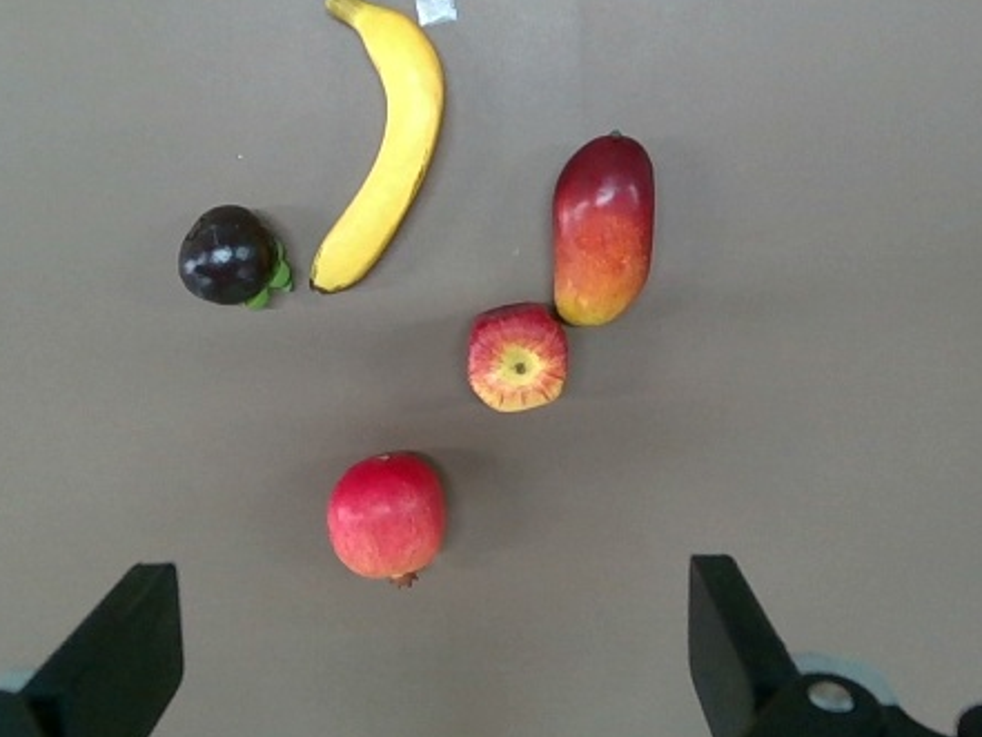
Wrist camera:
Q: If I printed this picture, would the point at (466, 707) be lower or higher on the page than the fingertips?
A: The point at (466, 707) is lower in the picture.
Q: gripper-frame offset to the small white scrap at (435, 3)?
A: Approximately 2.8 cm to the left, 18.7 cm up and 40.7 cm forward.
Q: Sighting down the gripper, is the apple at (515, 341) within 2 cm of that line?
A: no
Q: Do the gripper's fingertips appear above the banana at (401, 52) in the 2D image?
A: No.
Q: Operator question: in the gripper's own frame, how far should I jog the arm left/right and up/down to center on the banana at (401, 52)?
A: Aligning the claw with the banana at (401, 52) in the gripper frame takes 4.7 cm to the left and 15.2 cm up.
